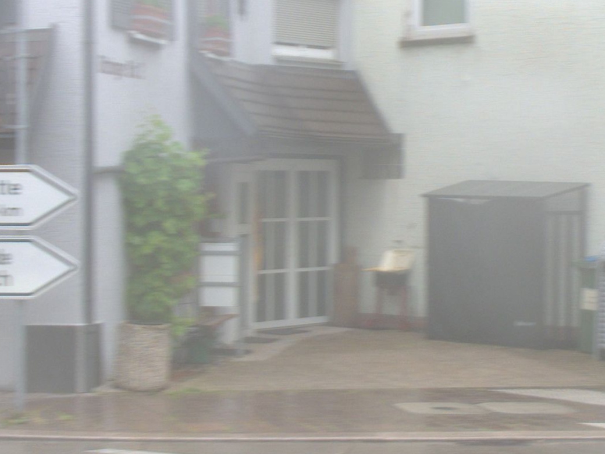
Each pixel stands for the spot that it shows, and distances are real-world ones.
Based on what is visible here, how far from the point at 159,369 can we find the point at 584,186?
698cm

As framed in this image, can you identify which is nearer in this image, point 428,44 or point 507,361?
point 507,361

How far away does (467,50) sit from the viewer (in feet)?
79.5

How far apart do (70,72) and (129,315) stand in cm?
237

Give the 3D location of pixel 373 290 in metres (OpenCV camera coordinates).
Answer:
(0.89, 0.80, 25.23)

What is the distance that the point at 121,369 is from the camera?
18.3 metres

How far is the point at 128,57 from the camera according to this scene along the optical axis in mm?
18352

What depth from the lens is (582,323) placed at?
2293 centimetres

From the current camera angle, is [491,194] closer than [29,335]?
No

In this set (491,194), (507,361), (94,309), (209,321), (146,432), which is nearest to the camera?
(146,432)

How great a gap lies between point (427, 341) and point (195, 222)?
15.7 feet

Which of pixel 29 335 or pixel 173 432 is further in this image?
pixel 29 335

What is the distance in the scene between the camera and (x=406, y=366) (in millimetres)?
20371

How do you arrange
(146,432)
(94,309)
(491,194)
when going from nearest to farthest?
(146,432) → (94,309) → (491,194)

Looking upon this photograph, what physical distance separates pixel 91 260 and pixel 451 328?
8.31 metres

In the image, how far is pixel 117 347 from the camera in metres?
18.1

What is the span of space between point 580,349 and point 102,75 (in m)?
7.13

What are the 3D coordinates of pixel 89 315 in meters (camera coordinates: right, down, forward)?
(-1.89, 0.78, 17.75)

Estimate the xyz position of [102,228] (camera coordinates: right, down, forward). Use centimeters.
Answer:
(-178, 1, 1779)

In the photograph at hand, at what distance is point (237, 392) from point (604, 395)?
3.47 meters

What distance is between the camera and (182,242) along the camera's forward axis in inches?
738

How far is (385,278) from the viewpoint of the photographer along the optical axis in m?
25.4

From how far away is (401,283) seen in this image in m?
24.7
